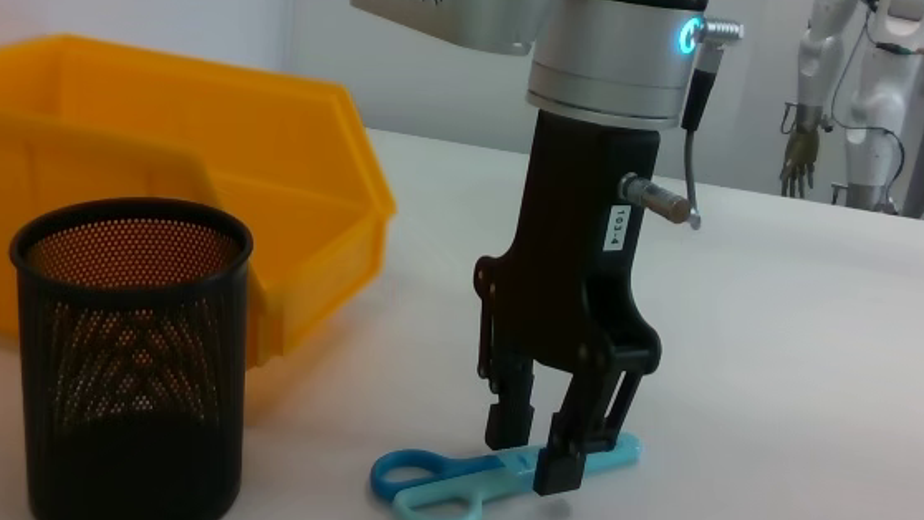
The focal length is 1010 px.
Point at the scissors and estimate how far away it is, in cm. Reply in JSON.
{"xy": [472, 481], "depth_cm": 39.9}
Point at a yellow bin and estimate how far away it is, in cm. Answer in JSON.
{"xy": [12, 133], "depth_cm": 43.6}
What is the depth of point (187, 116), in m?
0.550
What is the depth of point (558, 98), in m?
0.327
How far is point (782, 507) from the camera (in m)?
0.413
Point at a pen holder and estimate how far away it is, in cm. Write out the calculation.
Pixel: (96, 343)
Endpoints: (22, 375), (244, 375)
Span in pixels = 244 - 22 = 222 px
Actual span ≈ 7.5 cm
Distance from the camera = focal length × actual span / span in pixels = 1010 × 7.5 / 222 = 34.1 cm
